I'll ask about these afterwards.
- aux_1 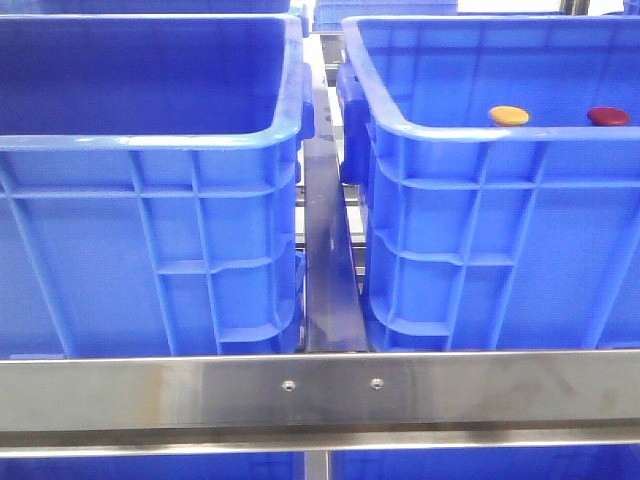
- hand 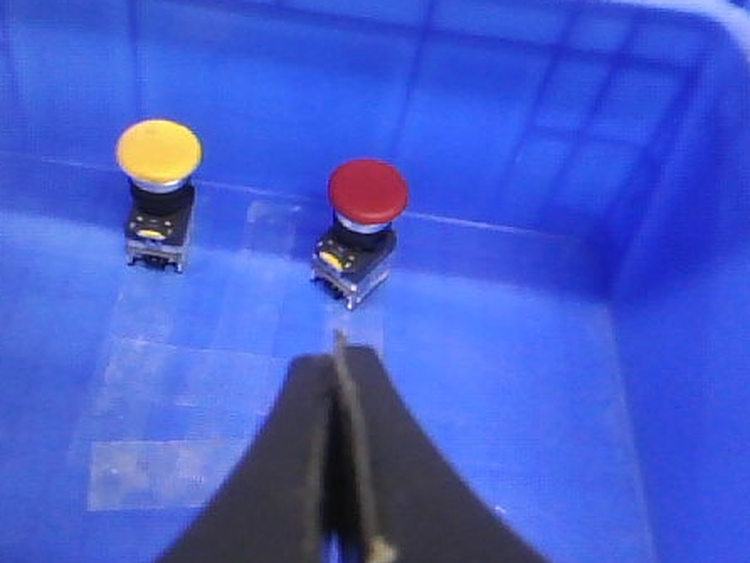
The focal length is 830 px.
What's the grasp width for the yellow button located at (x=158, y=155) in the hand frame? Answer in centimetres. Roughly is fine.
4
